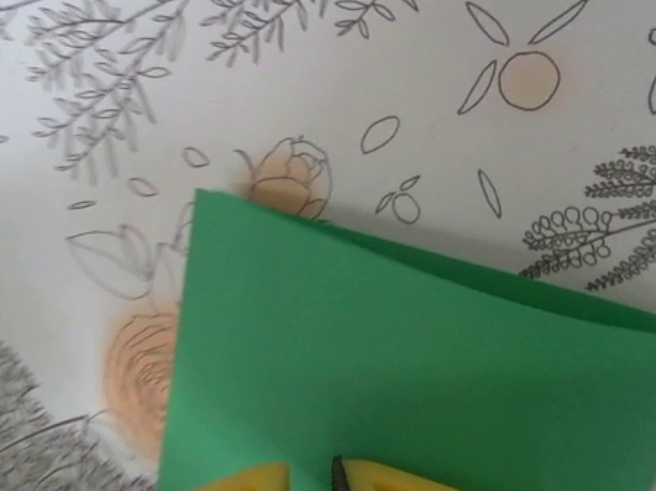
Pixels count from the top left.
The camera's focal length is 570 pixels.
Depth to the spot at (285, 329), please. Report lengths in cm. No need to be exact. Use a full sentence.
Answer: The distance from the camera to the spot at (285, 329) is 10cm.
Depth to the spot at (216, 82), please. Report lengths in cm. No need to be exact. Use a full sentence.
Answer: The distance from the camera to the spot at (216, 82) is 11cm.
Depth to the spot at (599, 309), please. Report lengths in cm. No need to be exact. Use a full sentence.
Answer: The distance from the camera to the spot at (599, 309) is 9cm.
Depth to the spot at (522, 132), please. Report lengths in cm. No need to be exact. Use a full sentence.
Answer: The distance from the camera to the spot at (522, 132) is 9cm.
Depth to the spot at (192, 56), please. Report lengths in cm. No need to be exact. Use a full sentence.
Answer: The distance from the camera to the spot at (192, 56) is 12cm.
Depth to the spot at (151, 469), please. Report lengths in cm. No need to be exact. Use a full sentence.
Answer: The distance from the camera to the spot at (151, 469) is 13cm.
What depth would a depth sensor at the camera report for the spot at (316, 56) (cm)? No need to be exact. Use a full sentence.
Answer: In this image, the depth of the spot at (316, 56) is roughly 11cm.
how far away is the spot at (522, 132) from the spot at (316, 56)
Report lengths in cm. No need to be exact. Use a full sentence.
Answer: Between the spot at (316, 56) and the spot at (522, 132), the distance is 4cm.
